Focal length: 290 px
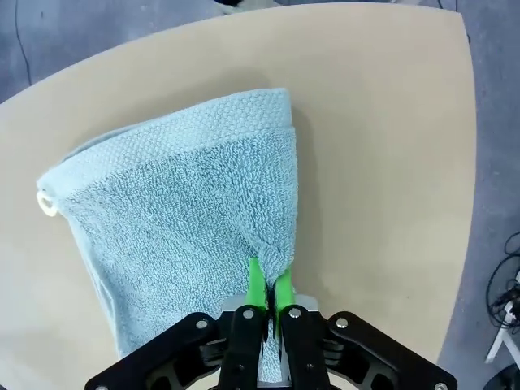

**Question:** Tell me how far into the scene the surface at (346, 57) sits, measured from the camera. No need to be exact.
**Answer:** 6 in

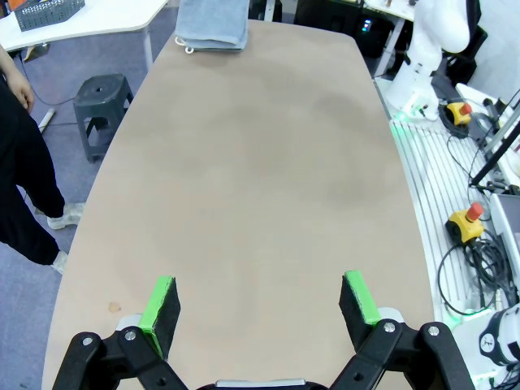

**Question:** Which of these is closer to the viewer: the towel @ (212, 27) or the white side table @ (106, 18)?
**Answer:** The towel

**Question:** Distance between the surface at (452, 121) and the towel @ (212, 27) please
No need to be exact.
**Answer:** 35 in

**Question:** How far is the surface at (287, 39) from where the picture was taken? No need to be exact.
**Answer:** 32 in

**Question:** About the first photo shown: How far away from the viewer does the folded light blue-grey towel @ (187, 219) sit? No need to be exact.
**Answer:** 6 in

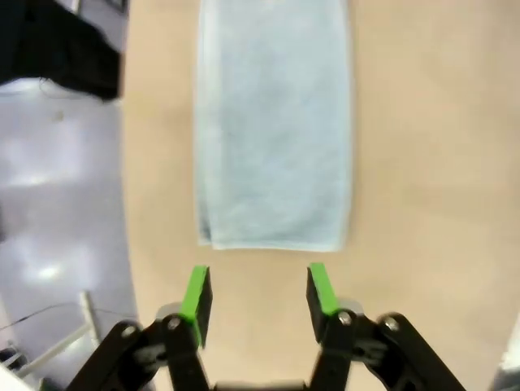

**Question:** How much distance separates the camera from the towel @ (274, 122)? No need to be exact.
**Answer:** 13 in

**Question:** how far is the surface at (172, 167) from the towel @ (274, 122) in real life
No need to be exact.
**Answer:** 6 in

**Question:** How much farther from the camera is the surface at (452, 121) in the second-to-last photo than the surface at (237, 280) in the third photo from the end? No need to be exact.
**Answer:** 30 in

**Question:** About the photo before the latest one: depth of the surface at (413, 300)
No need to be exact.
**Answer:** 16 in

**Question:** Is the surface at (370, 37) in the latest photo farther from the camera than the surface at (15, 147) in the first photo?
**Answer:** Yes

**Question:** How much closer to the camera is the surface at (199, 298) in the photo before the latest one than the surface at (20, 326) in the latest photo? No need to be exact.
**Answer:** 67 in

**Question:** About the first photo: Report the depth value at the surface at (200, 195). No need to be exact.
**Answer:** 6 in

